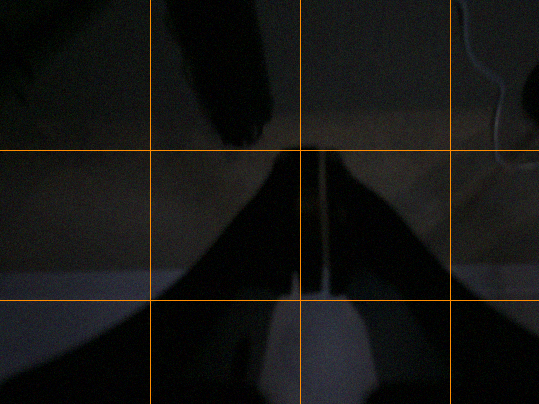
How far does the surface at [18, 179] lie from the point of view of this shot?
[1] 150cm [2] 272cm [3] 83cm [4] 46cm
[3]

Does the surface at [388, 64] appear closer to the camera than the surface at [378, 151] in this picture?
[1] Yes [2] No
[1]

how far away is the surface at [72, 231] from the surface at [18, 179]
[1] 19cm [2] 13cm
[1]

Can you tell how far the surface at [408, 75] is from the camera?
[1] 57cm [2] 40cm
[1]

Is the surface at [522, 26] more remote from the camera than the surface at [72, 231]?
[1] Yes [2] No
[2]

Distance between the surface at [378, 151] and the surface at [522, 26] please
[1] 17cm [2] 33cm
[2]

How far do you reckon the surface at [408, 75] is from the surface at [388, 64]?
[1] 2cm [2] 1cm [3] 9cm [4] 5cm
[4]

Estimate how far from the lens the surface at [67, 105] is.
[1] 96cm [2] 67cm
[2]

